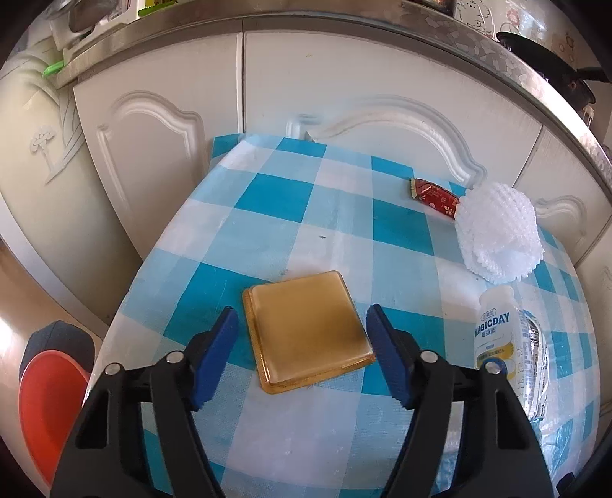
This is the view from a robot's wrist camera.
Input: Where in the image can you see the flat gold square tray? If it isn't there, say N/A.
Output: <309, 330>
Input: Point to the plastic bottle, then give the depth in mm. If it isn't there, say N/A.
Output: <497, 330>, 95 millimeters
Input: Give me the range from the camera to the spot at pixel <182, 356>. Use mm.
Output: About 71 millimeters from the camera.
